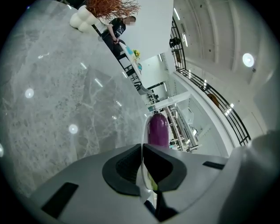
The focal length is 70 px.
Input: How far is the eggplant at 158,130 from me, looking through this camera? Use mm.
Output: Approx. 167 mm.
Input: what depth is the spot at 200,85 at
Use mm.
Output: Approx. 2873 mm.
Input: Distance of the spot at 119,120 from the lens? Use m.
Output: Approx. 0.224 m.
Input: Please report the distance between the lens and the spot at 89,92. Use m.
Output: Approx. 0.143 m.
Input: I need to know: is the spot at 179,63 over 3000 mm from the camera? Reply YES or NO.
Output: YES.
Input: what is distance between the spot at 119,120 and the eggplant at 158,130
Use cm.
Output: Approx. 13.0 cm.
